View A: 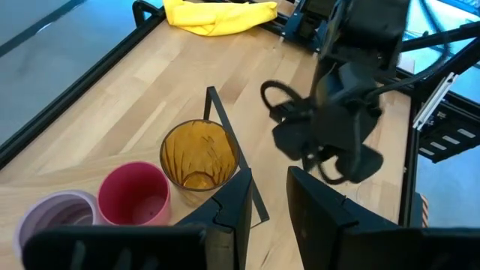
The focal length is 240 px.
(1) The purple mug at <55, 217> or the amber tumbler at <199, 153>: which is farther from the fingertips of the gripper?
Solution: The purple mug.
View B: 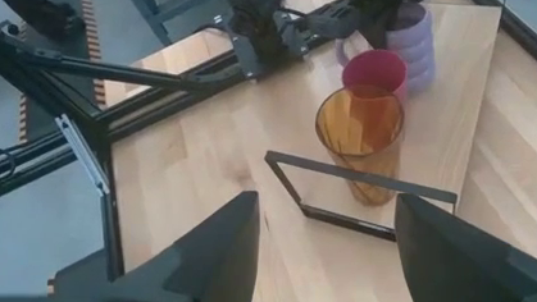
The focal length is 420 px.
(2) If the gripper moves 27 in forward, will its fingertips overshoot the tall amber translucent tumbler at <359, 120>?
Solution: Yes.
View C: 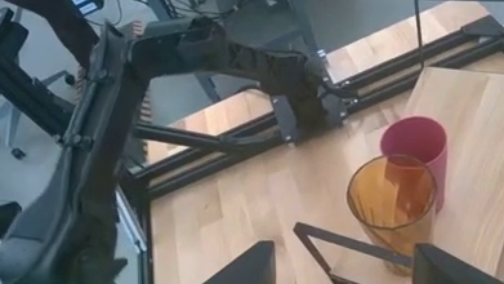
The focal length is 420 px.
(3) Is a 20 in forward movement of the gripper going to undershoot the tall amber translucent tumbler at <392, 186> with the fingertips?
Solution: No.
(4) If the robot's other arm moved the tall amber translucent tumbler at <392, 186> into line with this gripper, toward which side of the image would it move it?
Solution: Left.
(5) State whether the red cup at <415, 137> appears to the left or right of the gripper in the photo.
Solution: Right.
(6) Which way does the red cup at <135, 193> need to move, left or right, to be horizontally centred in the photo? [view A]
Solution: Right.
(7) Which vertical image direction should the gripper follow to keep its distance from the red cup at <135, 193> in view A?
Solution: Up.
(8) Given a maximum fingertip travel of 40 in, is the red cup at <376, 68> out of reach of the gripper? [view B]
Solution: No.
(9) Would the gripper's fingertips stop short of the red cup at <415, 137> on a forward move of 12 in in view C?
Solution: Yes.
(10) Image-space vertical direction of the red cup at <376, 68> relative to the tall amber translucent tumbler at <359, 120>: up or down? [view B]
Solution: Up.
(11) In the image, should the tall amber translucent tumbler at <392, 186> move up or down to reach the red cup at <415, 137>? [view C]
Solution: Up.
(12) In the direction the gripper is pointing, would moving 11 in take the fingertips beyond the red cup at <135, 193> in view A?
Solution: Yes.
